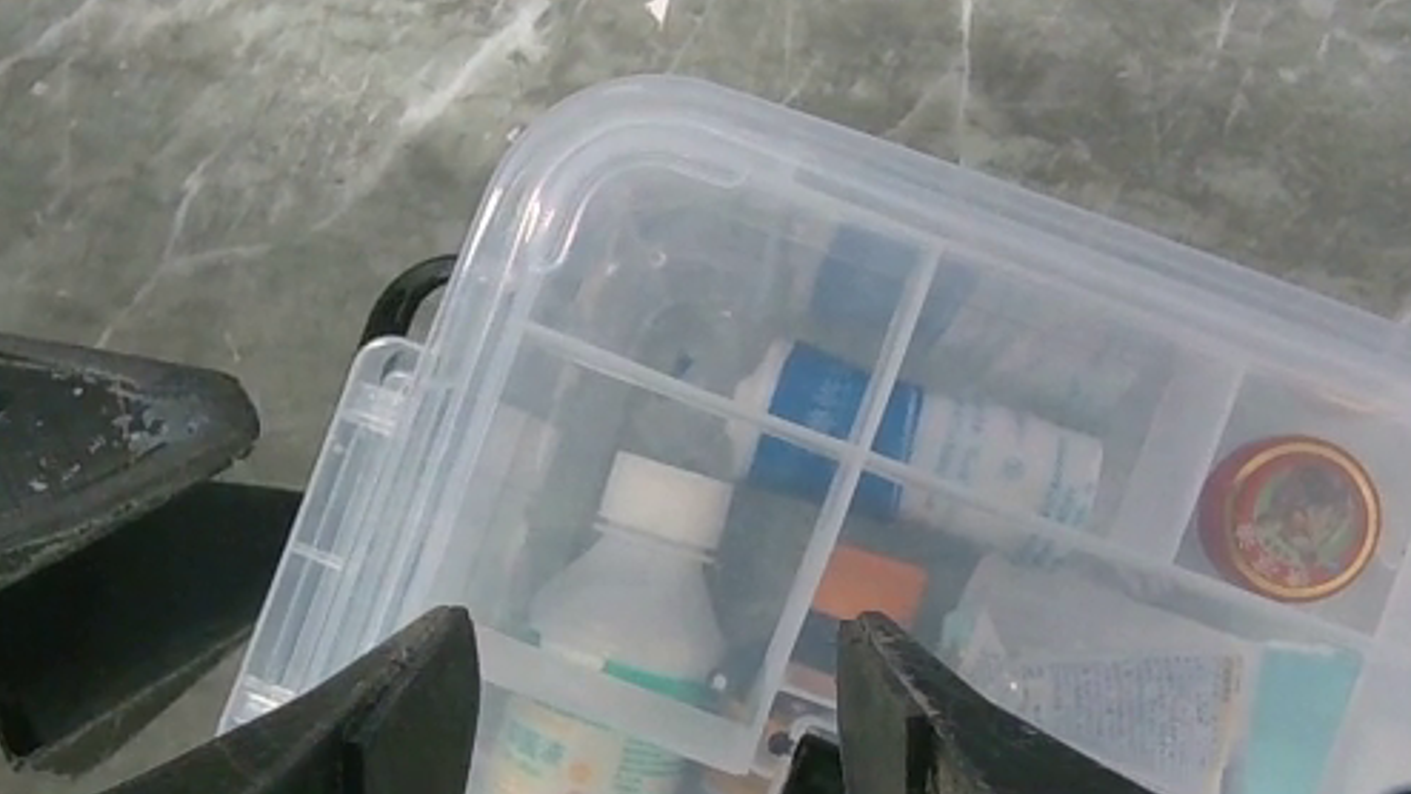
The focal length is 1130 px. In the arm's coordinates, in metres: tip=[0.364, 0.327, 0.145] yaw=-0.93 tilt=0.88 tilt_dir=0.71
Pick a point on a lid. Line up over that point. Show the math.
Lid: pixel (655, 498)
Going straight down, the gripper lands at: (684, 614)
Gap right in the image ≈ -0.005 m
Gap up in the image ≈ 0.017 m
Image right, in the arm's axes = (cos(yaw), sin(yaw)) = (cos(-0.93), sin(-0.93)) = (0.598, -0.802)
Image up, in the arm's axes = (-sin(yaw), cos(yaw)) = (0.802, 0.598)
Move = gap right × image right + gap up × image up = -0.005 × (0.598, -0.802) + 0.017 × (0.802, 0.598) = (0.011, 0.014) m
Target = tip + move = (0.364, 0.327) + (0.011, 0.014) = (0.375, 0.341) m
Distance to move = √(0.011² + 0.014²) = 0.018 m
Lined up before moving (within 0.02 m)? 0.018 < 0.02, so yes
